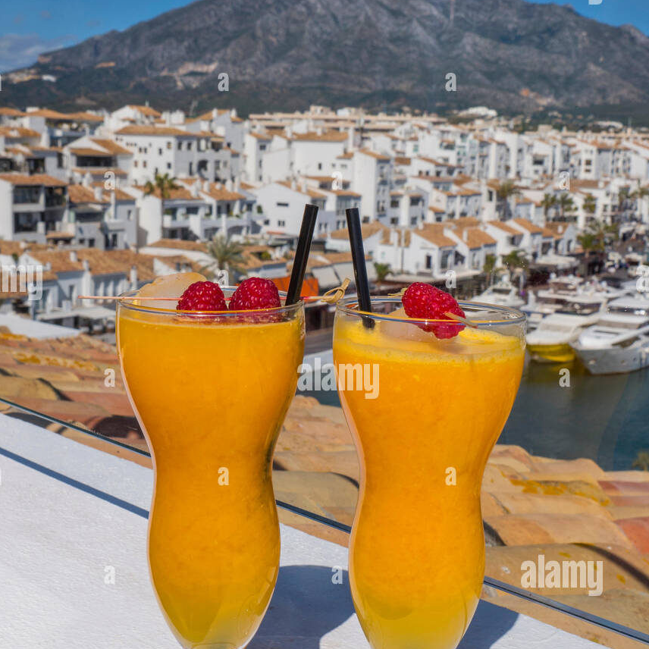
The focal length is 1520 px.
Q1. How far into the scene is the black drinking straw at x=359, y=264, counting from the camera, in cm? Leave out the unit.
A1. 66.5

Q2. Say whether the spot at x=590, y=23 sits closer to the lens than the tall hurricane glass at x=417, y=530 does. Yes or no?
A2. no

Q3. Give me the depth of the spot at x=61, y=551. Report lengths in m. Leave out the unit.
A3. 0.883

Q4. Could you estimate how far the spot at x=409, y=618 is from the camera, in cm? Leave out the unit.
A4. 64.7

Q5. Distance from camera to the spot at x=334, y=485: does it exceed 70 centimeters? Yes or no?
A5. yes

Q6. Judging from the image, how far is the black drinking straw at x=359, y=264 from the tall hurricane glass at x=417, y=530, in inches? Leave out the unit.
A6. 4.7

